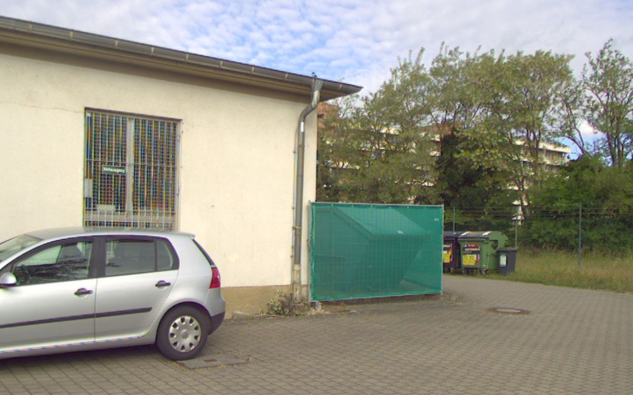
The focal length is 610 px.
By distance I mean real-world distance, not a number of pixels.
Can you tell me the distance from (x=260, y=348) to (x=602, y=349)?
15.6 ft

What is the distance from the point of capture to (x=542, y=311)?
11775 millimetres

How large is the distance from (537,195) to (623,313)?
27.0 meters

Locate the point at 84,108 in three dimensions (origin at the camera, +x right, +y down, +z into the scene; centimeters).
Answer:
(-356, -131, 915)

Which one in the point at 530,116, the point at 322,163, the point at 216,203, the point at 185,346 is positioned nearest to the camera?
the point at 185,346

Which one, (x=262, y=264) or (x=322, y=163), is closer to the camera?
(x=262, y=264)

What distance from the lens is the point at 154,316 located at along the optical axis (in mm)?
6737

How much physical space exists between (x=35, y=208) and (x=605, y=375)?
25.6 feet

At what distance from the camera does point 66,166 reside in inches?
352

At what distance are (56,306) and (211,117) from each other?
509cm

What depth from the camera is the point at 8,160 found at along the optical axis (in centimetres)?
846

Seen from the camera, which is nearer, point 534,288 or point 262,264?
point 262,264

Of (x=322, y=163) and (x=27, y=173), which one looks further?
(x=322, y=163)

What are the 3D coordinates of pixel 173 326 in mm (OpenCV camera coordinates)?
(-1678, 1451, 6946)

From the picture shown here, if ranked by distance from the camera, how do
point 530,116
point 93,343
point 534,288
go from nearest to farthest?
point 93,343, point 534,288, point 530,116

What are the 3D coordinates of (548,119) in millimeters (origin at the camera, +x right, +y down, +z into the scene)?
(13247, -4245, 36927)

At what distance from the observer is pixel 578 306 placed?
41.6ft

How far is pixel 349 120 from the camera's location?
47934mm

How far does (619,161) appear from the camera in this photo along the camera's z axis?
32571 mm

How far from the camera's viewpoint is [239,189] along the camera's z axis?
10.8 m

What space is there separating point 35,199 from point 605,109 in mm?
34015

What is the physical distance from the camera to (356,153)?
4883cm

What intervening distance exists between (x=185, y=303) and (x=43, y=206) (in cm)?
299
